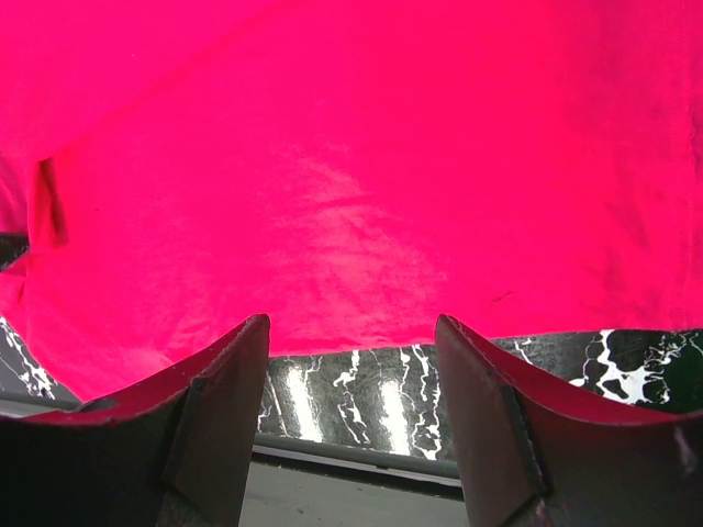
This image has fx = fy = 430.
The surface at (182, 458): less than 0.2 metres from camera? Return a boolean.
True
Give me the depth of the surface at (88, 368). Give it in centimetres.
46.5 centimetres
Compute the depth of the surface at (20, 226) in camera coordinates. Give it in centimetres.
39.5 centimetres
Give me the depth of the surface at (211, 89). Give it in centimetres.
27.7 centimetres
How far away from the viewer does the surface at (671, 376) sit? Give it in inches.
10.2 inches
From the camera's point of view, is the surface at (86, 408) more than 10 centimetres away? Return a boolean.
False
